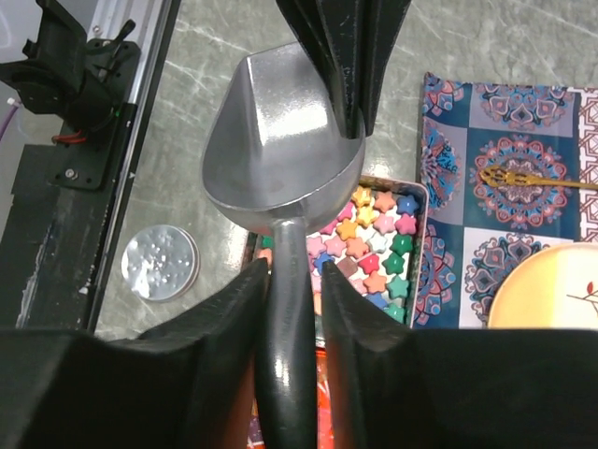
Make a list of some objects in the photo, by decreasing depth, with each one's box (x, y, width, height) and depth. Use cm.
- golden slotted spoon: [479, 166, 119, 25], 40.8 cm
- round silver lid: [121, 224, 79, 77], 40.5 cm
- patterned placemat: [415, 73, 183, 254], 39.7 cm
- star-shaped candy: [351, 185, 20, 23], 39.6 cm
- star-shaped candy: [374, 191, 21, 22], 39.5 cm
- star-shaped candy: [397, 195, 23, 20], 39.5 cm
- star-shaped candy: [336, 219, 22, 21], 39.2 cm
- star-shaped candy: [373, 214, 21, 21], 39.2 cm
- star-shaped candy: [306, 236, 20, 21], 39.1 cm
- star-shaped candy: [324, 235, 23, 22], 39.1 cm
- star-shaped candy: [395, 213, 22, 22], 38.8 cm
- star-shaped candy: [346, 238, 23, 20], 38.7 cm
- star-shaped candy: [367, 233, 22, 20], 38.7 cm
- star-shaped candy: [391, 235, 22, 21], 38.6 cm
- star-shaped candy: [358, 254, 21, 21], 38.4 cm
- star-shaped candy: [382, 253, 23, 22], 38.3 cm
- star-shaped candy: [363, 271, 24, 23], 37.9 cm
- star-shaped candy: [386, 275, 23, 24], 37.5 cm

